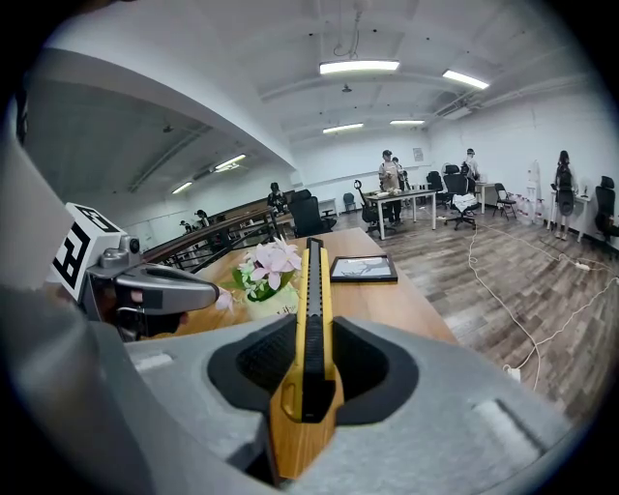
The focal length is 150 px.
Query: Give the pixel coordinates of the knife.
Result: x=311, y=281
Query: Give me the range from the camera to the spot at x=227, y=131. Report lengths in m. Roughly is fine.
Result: Around 1.6m.
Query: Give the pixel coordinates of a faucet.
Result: Not in this picture.
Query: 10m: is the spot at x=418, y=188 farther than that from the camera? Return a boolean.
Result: False
